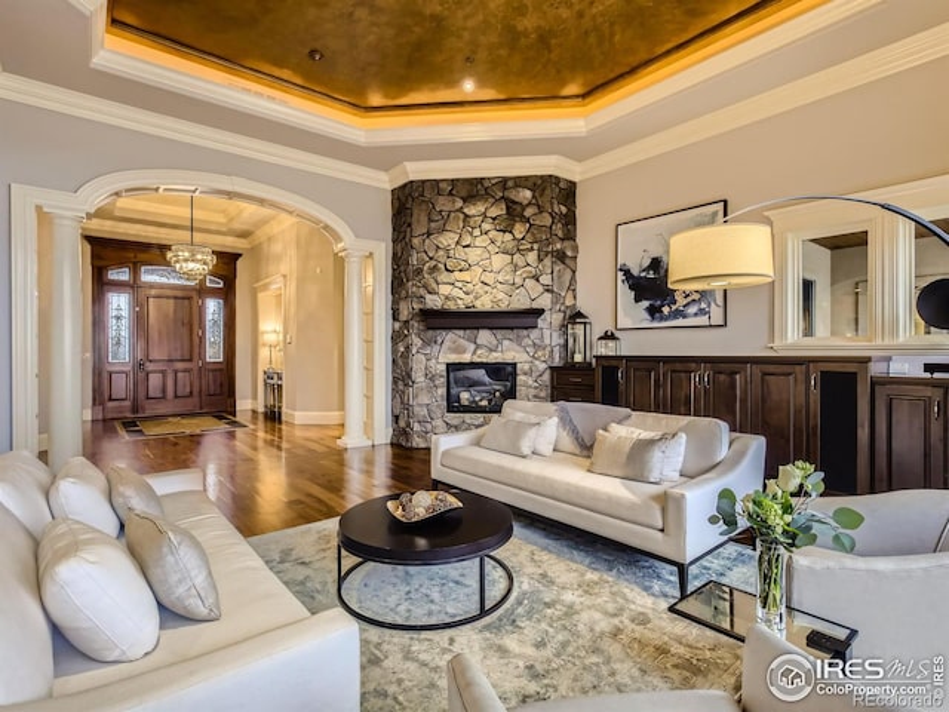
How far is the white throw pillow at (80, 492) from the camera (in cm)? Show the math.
Opposite edges: (69, 459), (116, 537)
Actual size ~ 34.9 cm
Size in the image = sqrt((116 - 69)**2 + (537 - 459)**2) = 91 px
Focal length ~ 510 px
Distance from the camera = focal length * actual size / size in the image = 510 * 34.9 / 91 = 195.6 cm
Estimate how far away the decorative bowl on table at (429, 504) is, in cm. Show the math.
Opposite edges: (389, 512), (458, 498)
Actual size ~ 36.4 cm
Size in the image = sqrt((458 - 389)**2 + (512 - 498)**2) = 70 px
Distance from the camera = focal length * actual size / size in the image = 510 * 36.4 / 70 = 265.2 cm
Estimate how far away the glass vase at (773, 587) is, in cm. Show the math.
Opposite edges: (772, 542), (772, 632)
Actual size ~ 28.2 cm
Size in the image = 632 - 542 = 90 px
Distance from the camera = focal length * actual size / size in the image = 510 * 28.2 / 90 = 159.8 cm
